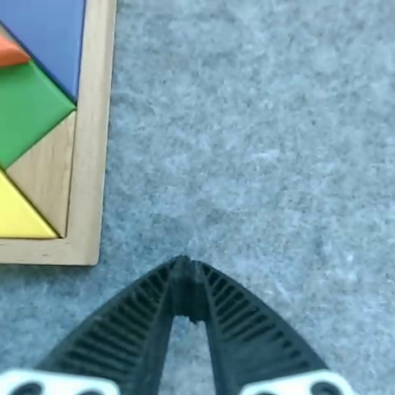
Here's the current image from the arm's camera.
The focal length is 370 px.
Q1. Give me the depth of the tray @ (97,123).
a) 0.080 m
b) 0.143 m
A1. b

Q2. Give me the depth of point (98,258).
a) 0.037 m
b) 0.142 m
c) 0.058 m
d) 0.091 m
A2. b

Q3. Give me the depth of point (308,71).
a) 0.237 m
b) 0.147 m
c) 0.619 m
d) 0.383 m
A3. b

